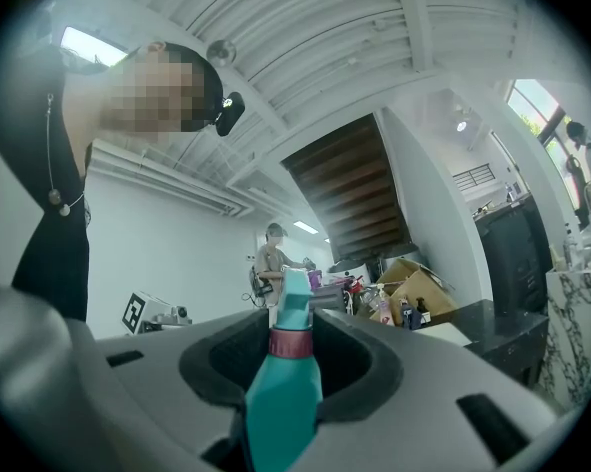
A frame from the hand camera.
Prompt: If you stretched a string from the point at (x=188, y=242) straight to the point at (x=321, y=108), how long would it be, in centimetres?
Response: 227.5 centimetres

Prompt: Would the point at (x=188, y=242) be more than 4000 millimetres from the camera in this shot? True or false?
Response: false

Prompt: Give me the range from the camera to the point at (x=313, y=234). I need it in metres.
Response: 4.664 metres

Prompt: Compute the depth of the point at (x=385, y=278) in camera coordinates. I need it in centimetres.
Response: 117.1 centimetres

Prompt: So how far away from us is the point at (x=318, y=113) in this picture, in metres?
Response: 1.199 metres

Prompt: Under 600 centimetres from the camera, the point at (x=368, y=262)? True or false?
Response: true

